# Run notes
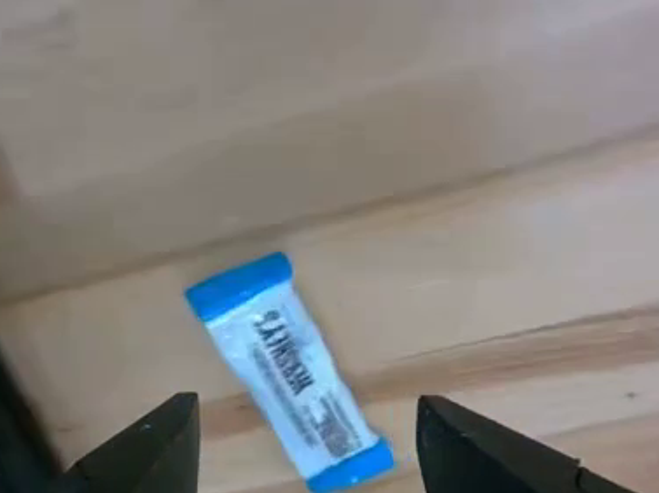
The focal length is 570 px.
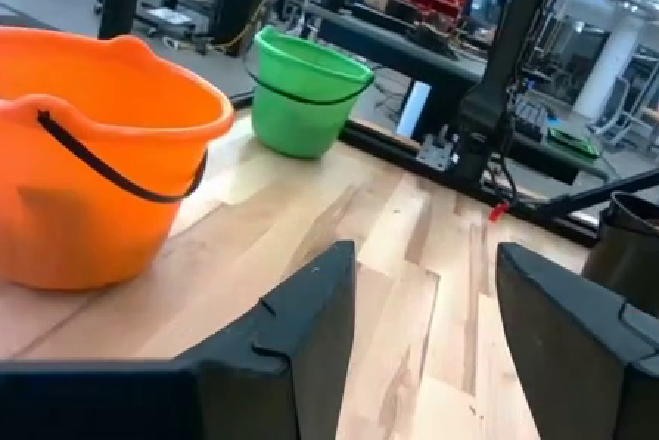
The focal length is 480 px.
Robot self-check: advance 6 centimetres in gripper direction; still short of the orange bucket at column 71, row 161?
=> Yes
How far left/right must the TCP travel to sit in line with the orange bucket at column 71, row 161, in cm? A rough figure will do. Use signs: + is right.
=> -17
